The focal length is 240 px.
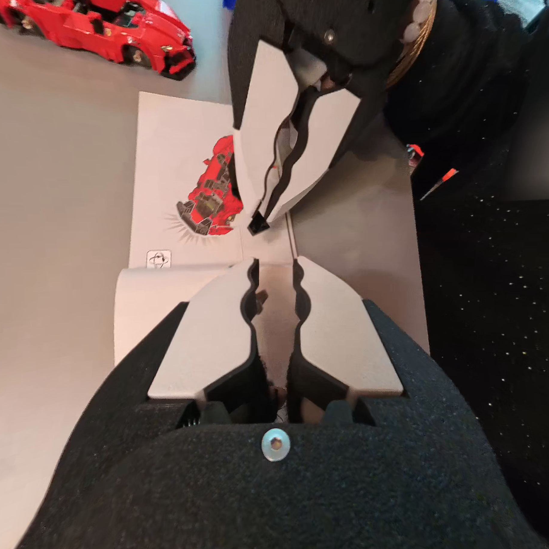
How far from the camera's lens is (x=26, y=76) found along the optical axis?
20.7 cm

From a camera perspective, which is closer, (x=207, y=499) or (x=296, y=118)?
(x=207, y=499)

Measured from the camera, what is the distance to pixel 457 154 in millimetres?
284

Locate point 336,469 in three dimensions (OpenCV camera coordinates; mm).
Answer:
(12, 37, 46)

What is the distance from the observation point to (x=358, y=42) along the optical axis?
4.98 inches

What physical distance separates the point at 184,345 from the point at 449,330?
0.703ft

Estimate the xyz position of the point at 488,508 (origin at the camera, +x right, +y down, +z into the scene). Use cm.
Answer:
(3.9, 4.2, 4.3)

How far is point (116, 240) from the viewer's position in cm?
17.7

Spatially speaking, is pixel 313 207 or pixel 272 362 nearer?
pixel 272 362

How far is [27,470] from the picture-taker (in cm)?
12.6

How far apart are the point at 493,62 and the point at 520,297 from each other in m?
0.220

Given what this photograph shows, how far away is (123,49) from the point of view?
8.85 inches

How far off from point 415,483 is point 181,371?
0.193ft

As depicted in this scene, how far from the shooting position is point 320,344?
7.6cm

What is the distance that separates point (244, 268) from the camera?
0.379 ft

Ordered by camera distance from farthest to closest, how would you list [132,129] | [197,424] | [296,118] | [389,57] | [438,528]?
[132,129] > [296,118] > [389,57] > [197,424] > [438,528]

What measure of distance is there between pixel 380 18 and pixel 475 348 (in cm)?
21.8

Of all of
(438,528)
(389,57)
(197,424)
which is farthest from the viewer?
(389,57)

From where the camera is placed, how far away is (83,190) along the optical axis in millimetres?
184

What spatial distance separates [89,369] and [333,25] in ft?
0.756

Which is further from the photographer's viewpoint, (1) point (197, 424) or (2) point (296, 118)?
(2) point (296, 118)

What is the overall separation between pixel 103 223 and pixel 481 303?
0.291m

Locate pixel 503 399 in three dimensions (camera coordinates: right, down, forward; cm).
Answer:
(15.5, 8.5, 16.2)
